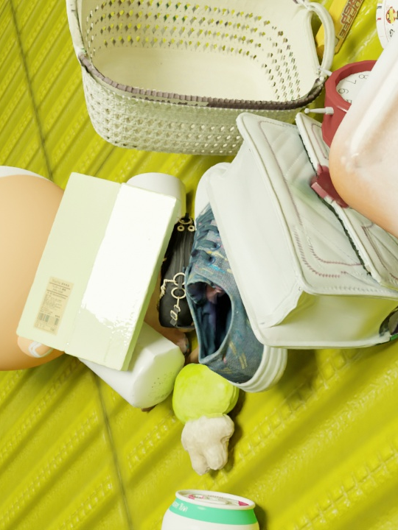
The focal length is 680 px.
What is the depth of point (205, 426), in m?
0.669
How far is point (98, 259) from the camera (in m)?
0.685
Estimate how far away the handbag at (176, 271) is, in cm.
72.8
